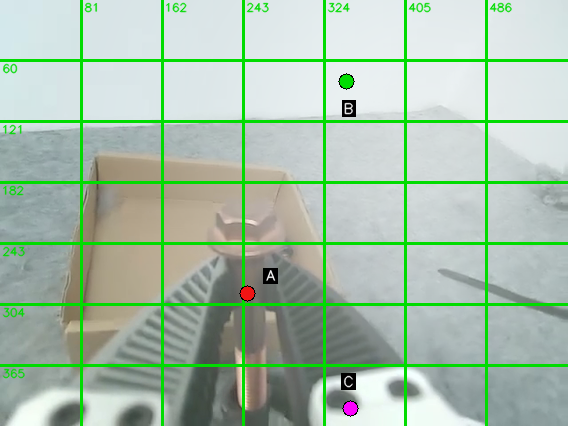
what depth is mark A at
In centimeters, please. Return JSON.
{"value_cm": 12.0}
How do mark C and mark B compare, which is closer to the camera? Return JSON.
{"value": "mark C"}
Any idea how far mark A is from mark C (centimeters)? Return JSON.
{"value_cm": 5.3}
